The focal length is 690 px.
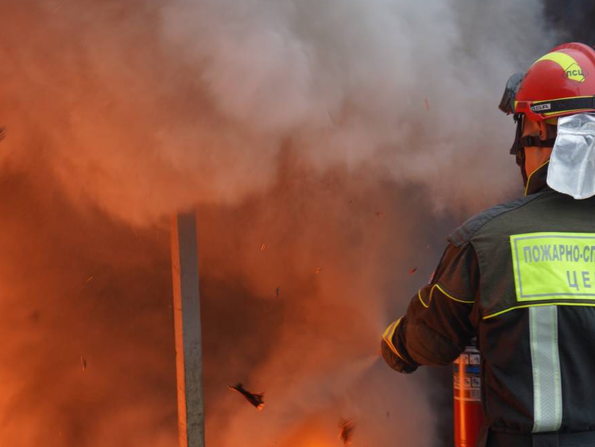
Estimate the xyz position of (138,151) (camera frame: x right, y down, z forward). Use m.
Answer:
(-0.75, -0.34, 3.29)

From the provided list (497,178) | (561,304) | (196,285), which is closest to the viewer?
(561,304)

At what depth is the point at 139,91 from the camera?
3.15m

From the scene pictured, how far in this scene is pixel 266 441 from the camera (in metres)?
4.51

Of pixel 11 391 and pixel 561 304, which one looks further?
pixel 11 391

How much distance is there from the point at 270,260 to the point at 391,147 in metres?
1.41

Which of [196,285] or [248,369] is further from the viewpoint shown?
[248,369]

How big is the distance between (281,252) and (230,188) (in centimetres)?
139

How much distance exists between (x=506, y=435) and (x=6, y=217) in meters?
3.25

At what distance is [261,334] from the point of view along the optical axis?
15.9ft

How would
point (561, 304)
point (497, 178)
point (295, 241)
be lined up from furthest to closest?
point (295, 241), point (497, 178), point (561, 304)

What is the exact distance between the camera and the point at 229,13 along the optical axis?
312cm

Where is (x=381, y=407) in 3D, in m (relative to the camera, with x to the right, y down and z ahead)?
(0.50, 1.09, 4.06)

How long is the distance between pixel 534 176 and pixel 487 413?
2.44ft

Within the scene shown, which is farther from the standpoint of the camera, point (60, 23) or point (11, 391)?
point (11, 391)

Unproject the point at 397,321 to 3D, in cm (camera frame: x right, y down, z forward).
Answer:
(34, 33, 232)

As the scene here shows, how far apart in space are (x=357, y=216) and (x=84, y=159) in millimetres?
1624

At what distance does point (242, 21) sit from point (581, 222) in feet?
6.05

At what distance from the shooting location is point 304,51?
3.30 meters

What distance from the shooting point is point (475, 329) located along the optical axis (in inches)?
83.0

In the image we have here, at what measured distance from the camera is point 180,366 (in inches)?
120

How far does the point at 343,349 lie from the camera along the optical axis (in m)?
4.37

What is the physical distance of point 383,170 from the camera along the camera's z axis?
153 inches
